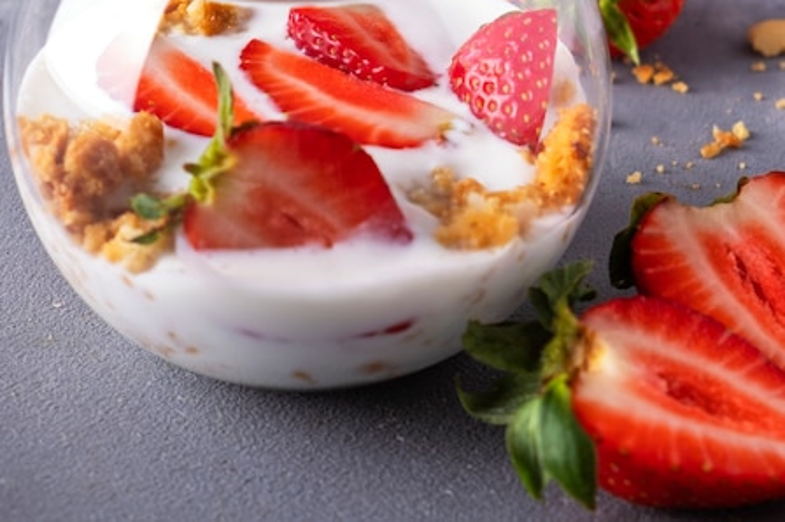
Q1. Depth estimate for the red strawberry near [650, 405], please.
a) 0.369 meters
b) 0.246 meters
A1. a) 0.369 meters

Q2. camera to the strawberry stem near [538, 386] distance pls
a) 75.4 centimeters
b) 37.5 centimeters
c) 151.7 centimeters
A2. b) 37.5 centimeters

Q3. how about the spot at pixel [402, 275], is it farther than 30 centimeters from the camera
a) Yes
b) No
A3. a) Yes

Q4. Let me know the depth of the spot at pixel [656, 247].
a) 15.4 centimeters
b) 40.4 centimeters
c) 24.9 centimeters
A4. b) 40.4 centimeters

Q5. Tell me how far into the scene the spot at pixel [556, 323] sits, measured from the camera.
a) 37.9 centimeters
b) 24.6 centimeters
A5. a) 37.9 centimeters

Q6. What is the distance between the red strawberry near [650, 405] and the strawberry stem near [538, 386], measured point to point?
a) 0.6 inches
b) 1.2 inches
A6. a) 0.6 inches

